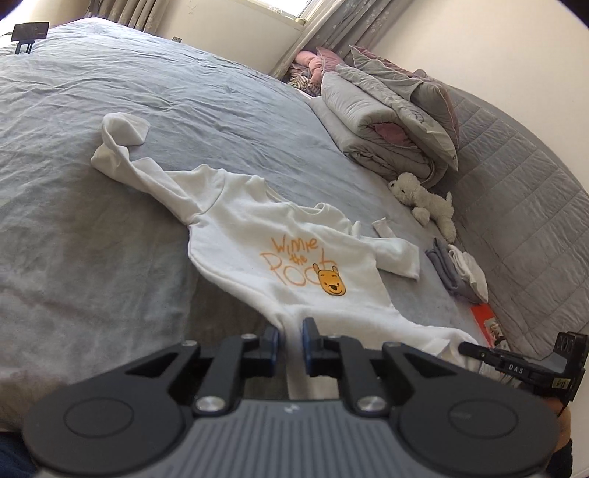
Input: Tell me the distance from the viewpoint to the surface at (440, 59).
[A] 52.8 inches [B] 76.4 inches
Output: [A] 52.8 inches
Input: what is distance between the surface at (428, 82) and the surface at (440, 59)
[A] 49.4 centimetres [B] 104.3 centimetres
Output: [B] 104.3 centimetres
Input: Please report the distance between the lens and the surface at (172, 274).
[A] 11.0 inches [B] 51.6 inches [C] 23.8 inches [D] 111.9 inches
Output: [A] 11.0 inches
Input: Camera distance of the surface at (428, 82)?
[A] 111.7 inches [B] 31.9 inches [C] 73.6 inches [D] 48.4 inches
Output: [B] 31.9 inches
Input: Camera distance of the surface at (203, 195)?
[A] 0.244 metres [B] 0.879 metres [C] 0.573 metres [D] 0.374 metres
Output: [D] 0.374 metres
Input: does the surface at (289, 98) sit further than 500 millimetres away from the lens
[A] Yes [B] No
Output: [A] Yes
